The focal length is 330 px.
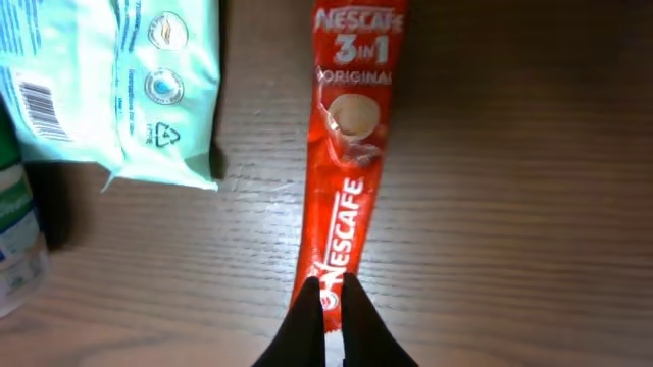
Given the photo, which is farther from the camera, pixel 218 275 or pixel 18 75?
pixel 218 275

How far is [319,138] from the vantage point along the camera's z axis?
115 mm

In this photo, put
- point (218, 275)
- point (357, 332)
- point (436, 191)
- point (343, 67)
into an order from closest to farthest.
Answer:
point (357, 332) → point (343, 67) → point (436, 191) → point (218, 275)

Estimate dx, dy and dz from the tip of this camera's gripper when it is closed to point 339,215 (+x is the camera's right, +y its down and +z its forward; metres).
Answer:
(0.006, -0.023, 0.022)

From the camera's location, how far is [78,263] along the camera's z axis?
0.565 ft

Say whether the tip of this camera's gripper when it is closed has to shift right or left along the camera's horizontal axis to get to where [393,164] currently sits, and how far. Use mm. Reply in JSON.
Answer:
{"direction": "right", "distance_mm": 29}

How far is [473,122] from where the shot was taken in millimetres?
125

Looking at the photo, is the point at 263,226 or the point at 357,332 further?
the point at 263,226

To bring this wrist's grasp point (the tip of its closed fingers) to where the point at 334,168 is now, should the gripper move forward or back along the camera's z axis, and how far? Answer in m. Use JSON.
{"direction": "forward", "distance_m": 0.020}

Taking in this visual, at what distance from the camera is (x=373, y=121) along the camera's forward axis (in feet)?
0.37

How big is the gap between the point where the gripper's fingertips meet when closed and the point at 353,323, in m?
0.03

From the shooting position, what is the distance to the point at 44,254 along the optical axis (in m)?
0.15

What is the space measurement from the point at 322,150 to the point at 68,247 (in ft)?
0.49

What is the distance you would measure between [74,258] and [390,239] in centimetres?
16.2

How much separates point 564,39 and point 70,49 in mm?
167

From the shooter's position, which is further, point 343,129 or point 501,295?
point 501,295

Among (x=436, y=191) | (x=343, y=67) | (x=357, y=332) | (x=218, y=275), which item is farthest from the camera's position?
(x=218, y=275)

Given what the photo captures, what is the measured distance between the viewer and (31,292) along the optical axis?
14.2 centimetres

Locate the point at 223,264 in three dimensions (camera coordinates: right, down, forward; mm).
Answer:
(-49, 41, 162)

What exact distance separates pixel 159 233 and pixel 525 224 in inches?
6.53

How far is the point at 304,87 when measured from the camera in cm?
12.8

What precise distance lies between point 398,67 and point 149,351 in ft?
0.66

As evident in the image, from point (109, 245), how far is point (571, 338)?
22.9 centimetres

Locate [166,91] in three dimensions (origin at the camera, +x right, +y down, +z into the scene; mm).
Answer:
(-56, -33, 118)

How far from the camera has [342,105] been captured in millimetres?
111

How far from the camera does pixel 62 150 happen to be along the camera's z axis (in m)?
0.14

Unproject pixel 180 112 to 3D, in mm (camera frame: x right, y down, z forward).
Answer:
(-53, -26, 121)
